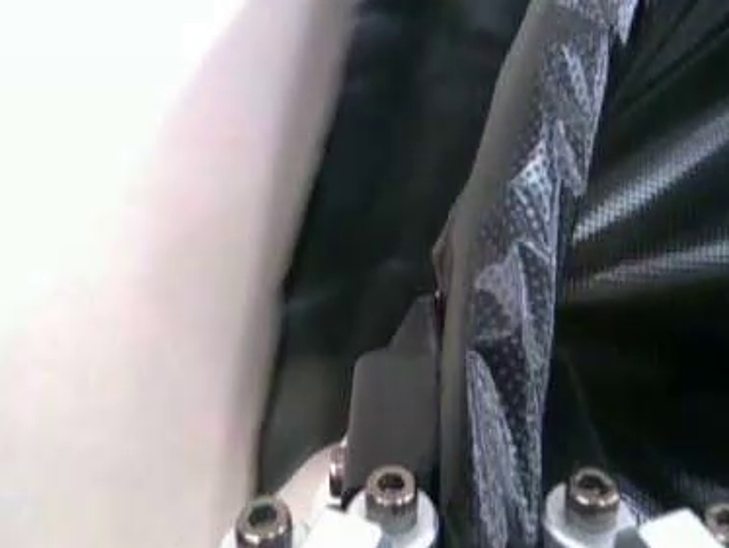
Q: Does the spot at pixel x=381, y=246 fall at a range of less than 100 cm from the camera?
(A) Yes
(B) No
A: (A) Yes
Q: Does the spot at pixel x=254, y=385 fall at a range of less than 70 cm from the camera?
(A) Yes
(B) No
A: (A) Yes
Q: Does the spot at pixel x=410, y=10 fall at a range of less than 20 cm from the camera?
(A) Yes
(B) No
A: (B) No
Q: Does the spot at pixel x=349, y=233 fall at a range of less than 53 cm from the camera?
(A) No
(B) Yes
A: (B) Yes
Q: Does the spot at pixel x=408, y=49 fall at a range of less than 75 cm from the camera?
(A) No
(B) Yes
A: (B) Yes
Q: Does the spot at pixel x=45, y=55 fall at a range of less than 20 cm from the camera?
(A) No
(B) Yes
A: (A) No
